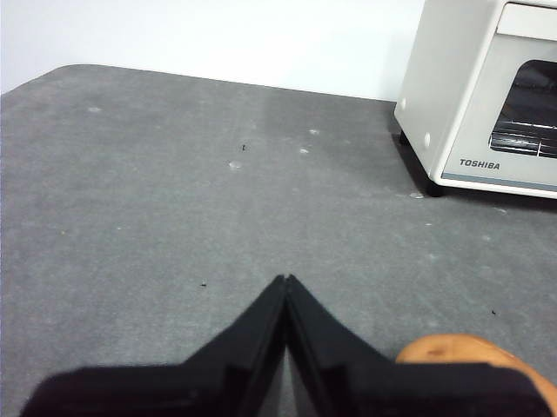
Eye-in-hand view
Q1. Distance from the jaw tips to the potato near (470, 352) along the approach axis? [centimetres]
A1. 5.9cm

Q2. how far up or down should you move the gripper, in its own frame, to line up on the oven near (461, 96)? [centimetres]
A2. 4.0cm up

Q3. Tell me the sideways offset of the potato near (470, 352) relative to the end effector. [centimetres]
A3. 9.3cm right

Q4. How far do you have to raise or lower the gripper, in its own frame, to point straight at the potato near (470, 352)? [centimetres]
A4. 6.8cm down

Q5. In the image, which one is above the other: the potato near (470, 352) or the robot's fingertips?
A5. the robot's fingertips

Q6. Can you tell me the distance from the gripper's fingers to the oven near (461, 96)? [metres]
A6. 0.323m

